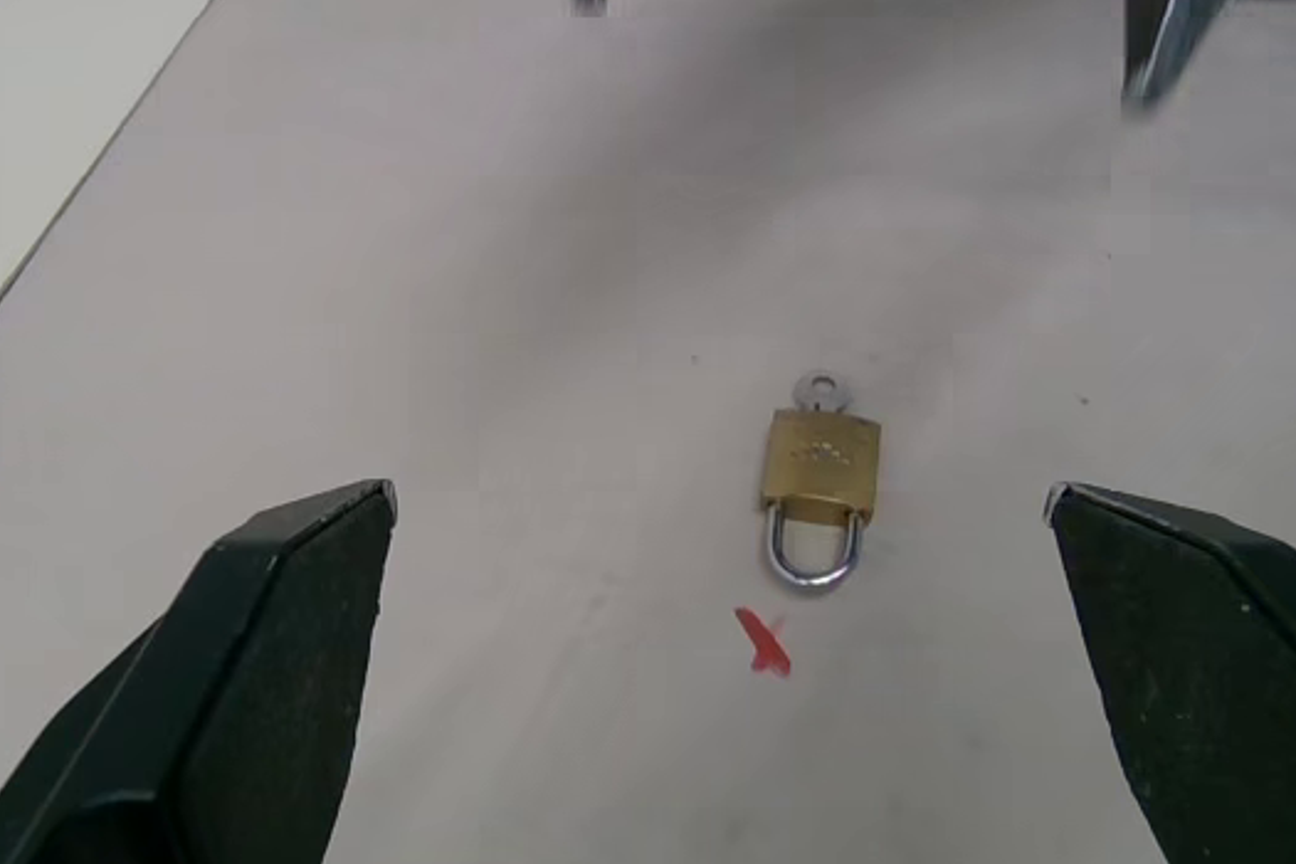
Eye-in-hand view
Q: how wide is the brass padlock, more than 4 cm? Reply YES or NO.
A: NO
